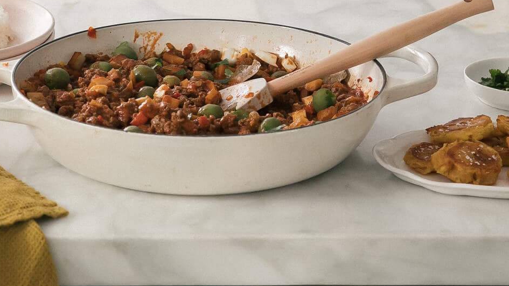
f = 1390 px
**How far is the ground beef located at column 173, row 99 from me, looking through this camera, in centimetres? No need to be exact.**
110 cm

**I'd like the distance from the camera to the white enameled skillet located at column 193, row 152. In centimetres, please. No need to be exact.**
102 cm

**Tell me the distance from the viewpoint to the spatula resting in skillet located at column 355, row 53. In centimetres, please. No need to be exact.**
111 cm

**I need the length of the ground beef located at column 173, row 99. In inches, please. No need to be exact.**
11 in

